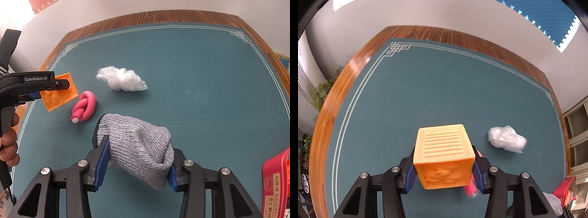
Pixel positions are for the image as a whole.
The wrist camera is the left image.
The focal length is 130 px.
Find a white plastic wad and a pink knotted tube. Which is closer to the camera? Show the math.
White plastic wad: at (123, 81), depth ≈ 22.0 cm
Pink knotted tube: at (84, 106), depth ≈ 24.3 cm
Compare the depths: 22.0 < 24.3
Closer to the camera: white plastic wad
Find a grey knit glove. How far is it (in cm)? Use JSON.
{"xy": [137, 147], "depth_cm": 9.7}
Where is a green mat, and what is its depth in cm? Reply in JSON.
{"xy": [201, 87], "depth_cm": 22.7}
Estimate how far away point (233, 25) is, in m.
0.342
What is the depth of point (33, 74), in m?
0.121
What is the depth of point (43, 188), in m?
0.046
